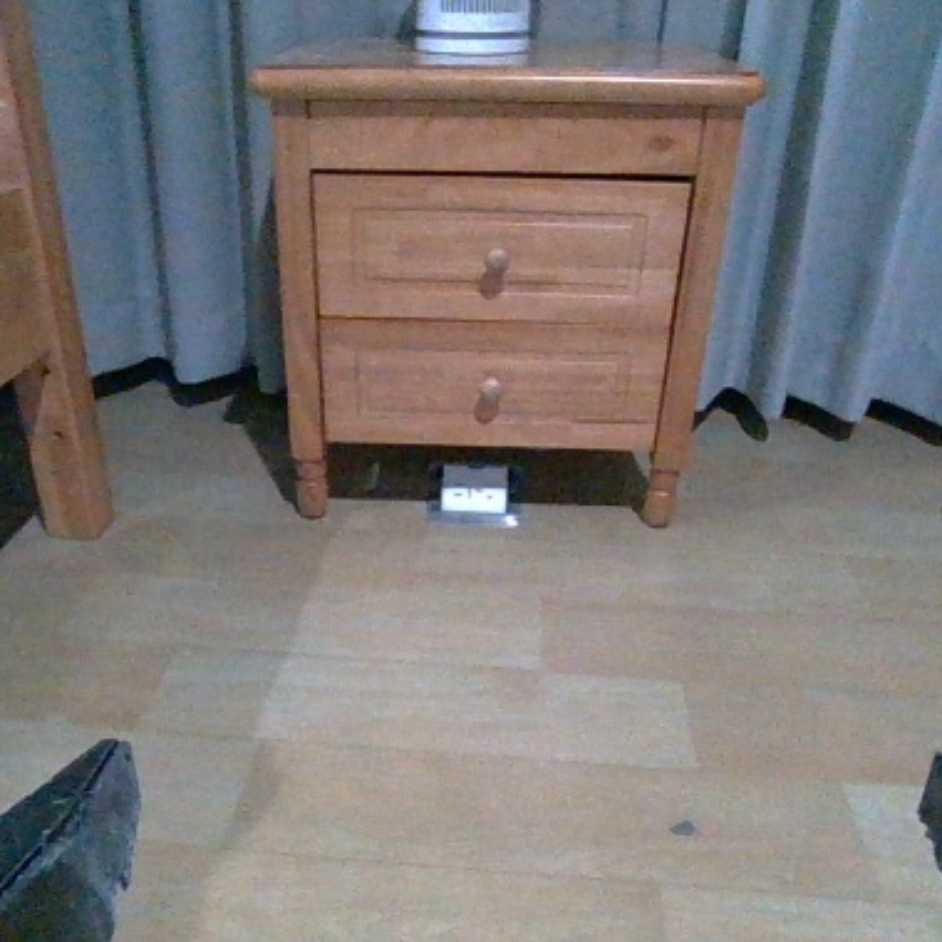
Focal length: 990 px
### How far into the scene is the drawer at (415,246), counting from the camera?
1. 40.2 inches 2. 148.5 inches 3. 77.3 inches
1

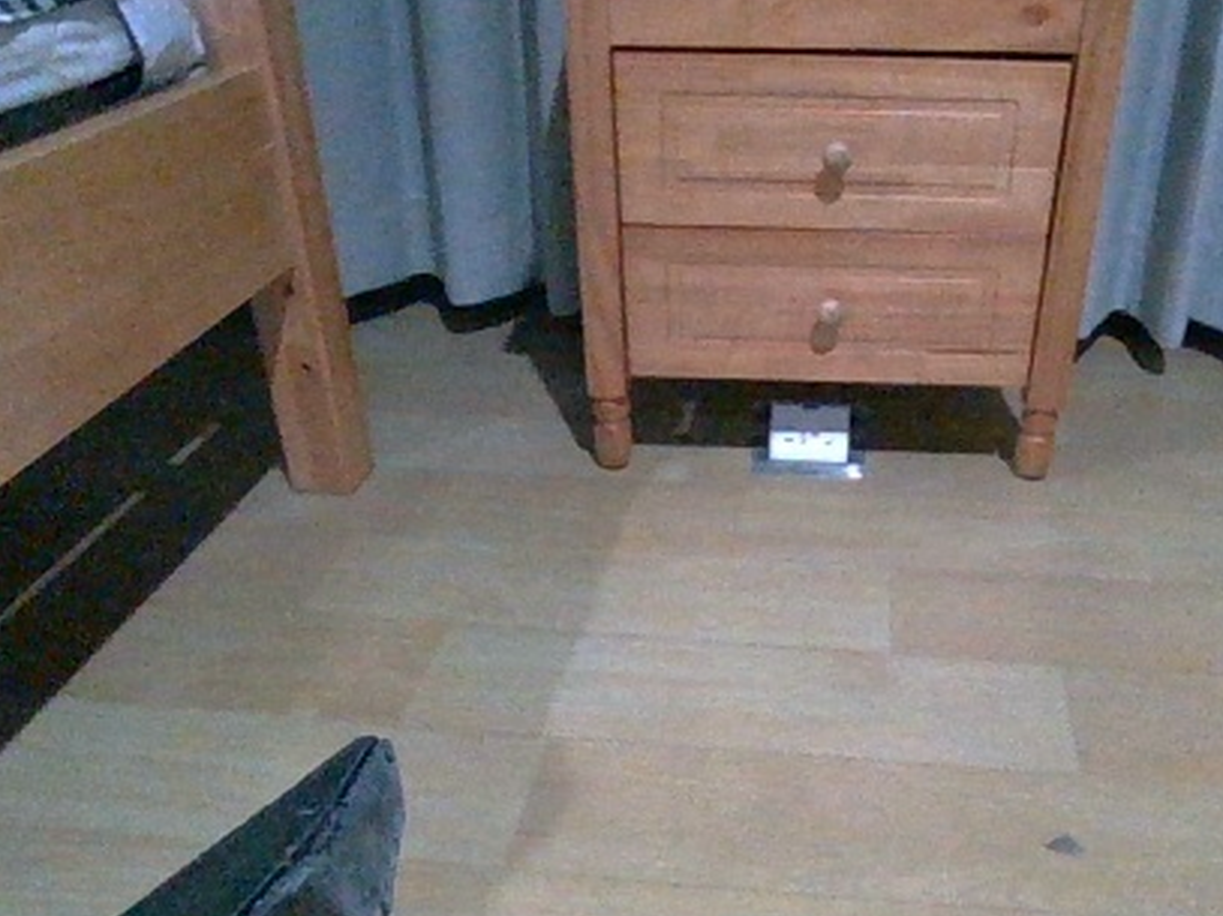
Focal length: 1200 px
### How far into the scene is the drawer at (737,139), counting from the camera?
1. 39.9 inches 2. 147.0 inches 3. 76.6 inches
1

